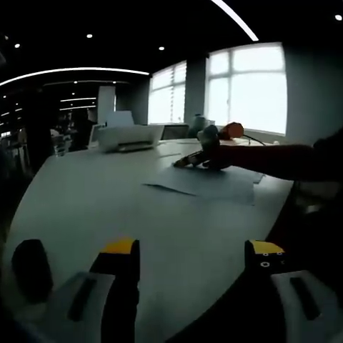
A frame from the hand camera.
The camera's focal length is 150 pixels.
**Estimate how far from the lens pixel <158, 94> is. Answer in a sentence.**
Looking through the camera, pixel <158, 94> is about 414.3 centimetres away.

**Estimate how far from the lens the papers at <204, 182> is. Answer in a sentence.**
Looking through the camera, the papers at <204, 182> is about 42.0 centimetres away.

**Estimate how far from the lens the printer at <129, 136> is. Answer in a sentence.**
Looking through the camera, the printer at <129, 136> is about 91.7 centimetres away.

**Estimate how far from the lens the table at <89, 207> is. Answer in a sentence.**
Looking through the camera, the table at <89, 207> is about 28.0 centimetres away.

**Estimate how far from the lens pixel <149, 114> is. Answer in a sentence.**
Looking through the camera, pixel <149, 114> is about 465.5 centimetres away.

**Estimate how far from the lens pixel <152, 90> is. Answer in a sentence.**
Looking through the camera, pixel <152, 90> is about 434.9 centimetres away.

